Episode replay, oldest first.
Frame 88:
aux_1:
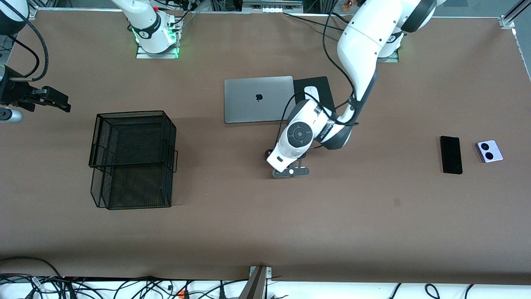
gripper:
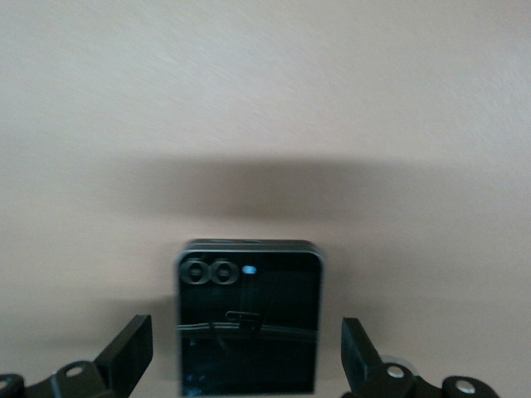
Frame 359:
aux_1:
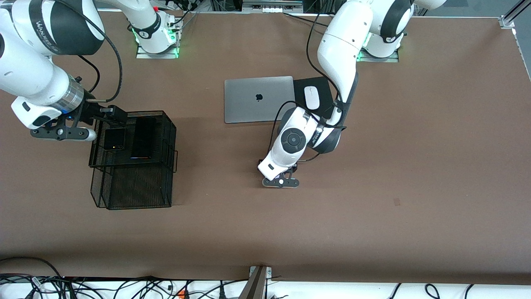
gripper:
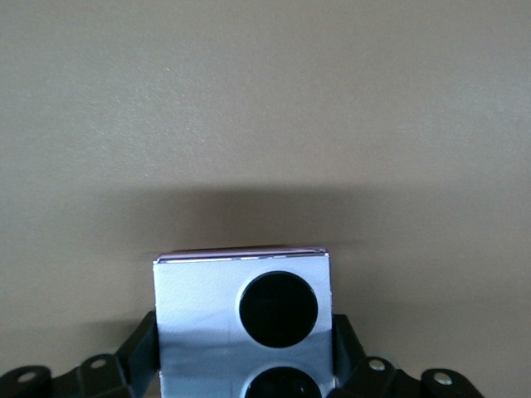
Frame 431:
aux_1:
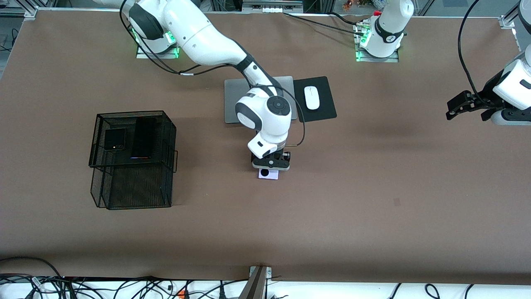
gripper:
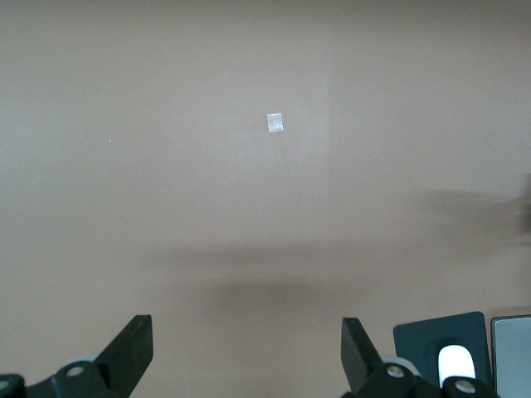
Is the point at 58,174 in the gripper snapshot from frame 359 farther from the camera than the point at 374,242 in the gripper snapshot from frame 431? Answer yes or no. no
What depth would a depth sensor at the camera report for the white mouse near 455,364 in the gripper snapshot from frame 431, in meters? 0.555
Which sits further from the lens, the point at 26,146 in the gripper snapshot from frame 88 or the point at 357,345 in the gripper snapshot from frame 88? point at 26,146 in the gripper snapshot from frame 88
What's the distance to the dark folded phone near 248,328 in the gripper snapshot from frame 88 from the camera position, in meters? 0.155
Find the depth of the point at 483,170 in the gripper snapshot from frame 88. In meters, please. 0.162
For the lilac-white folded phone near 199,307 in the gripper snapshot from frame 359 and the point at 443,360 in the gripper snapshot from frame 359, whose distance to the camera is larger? point at 443,360 in the gripper snapshot from frame 359
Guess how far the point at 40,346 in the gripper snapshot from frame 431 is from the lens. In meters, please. 0.568
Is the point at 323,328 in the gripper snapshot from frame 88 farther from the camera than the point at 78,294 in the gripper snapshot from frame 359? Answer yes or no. yes
